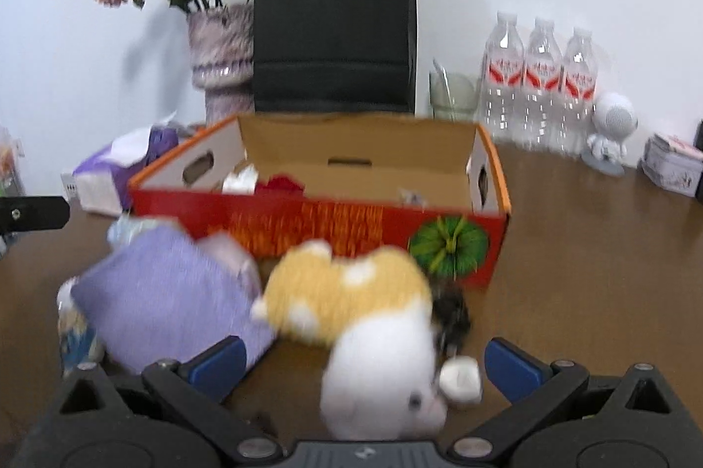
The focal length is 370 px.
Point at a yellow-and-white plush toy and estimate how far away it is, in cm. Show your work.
Pixel: (314, 294)
Opposite edges: (266, 288), (431, 302)
Size in the image = sqrt((431 - 266)**2 + (302 - 288)**2) = 166 px
Real size ~ 10.1 cm
Depth = focal length * real size / size in the image = 370 * 10.1 / 166 = 22.5 cm
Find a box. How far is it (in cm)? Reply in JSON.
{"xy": [355, 165], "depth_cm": 47.1}
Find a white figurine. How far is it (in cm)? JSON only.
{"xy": [613, 112], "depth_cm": 45.3}
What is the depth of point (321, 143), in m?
0.465
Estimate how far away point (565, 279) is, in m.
0.289
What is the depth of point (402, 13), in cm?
42.3
